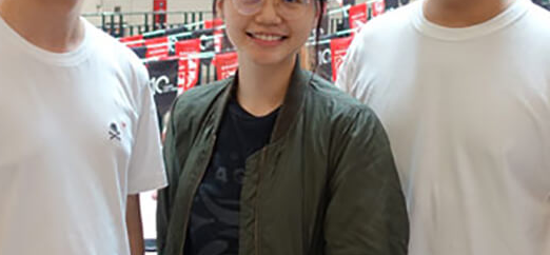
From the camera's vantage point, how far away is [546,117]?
1.39 m

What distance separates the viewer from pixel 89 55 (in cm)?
135

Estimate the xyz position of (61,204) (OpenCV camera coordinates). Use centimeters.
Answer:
(-36, 13, 125)

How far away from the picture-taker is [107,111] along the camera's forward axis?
4.40ft

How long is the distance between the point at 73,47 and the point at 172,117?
0.94ft

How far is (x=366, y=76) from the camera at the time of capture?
1544mm

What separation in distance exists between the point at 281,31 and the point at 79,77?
37 centimetres

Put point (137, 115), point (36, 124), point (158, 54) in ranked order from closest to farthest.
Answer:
point (36, 124)
point (137, 115)
point (158, 54)

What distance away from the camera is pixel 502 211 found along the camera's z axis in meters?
1.40

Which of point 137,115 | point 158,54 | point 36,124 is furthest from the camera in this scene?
point 158,54

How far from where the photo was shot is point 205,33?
857 cm

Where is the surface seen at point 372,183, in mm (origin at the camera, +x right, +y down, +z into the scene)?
(166, 95, 1304)

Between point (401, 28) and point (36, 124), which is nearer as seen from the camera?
point (36, 124)

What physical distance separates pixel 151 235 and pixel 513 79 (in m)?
2.64

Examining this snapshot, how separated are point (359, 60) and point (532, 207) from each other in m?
0.44

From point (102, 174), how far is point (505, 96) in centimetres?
74

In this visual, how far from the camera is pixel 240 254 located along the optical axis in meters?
1.33

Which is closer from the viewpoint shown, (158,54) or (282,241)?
(282,241)

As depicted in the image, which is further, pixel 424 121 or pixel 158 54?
pixel 158 54

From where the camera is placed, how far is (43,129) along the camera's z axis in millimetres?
1238

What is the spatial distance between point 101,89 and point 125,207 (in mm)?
259

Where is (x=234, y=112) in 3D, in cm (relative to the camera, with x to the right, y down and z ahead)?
(-8, -3, 144)

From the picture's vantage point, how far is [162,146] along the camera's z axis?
159 cm
